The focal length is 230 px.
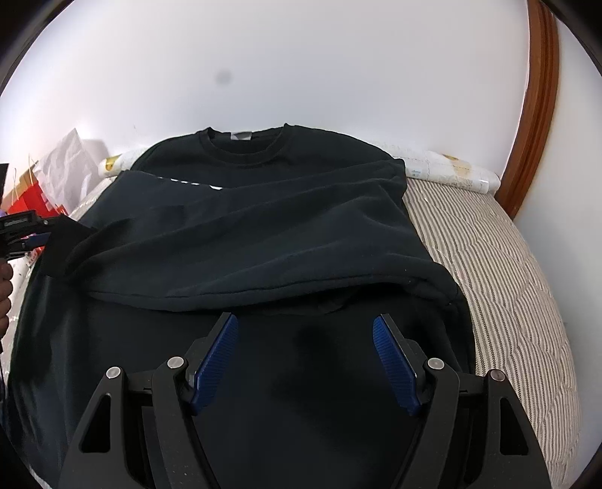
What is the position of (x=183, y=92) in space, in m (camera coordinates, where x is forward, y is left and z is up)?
(0.320, 0.233, 0.316)

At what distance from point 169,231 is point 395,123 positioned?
401 millimetres

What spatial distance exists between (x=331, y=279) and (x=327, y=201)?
0.107m

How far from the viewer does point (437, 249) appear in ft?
0.805

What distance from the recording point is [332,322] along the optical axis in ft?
0.581

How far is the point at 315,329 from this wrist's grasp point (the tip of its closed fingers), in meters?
0.049

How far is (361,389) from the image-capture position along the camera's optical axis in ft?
0.459

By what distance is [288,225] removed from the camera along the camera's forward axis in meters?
0.224

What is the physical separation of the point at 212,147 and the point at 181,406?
390 mm

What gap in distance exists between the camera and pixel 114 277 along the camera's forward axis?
0.608 ft

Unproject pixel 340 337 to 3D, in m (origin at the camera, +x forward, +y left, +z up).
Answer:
(0.168, -0.028, -0.063)

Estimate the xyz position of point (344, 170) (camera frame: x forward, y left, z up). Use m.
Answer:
(0.315, -0.058, 0.123)

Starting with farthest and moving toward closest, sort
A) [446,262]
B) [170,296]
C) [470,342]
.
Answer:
[446,262] → [170,296] → [470,342]

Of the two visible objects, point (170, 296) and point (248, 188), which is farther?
point (248, 188)

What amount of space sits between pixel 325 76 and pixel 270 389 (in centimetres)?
43.2

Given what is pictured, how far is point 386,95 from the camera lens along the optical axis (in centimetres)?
31.5

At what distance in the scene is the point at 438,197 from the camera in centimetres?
32.7

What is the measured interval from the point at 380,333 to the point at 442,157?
400 millimetres

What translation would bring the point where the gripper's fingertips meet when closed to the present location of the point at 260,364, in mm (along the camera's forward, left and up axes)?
(26, 33, -43)

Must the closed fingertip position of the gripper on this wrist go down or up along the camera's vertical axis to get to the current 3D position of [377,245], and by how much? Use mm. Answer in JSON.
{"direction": "up", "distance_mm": 45}

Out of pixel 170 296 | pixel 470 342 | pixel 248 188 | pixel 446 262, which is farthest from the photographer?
pixel 248 188

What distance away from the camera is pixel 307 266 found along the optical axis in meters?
0.167

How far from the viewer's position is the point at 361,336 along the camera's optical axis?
0.169m

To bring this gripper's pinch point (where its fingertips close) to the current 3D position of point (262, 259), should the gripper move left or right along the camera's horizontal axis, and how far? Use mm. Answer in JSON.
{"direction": "left", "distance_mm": 36}

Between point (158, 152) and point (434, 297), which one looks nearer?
point (434, 297)

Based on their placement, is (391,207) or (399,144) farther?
(399,144)

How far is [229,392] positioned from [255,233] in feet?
0.468
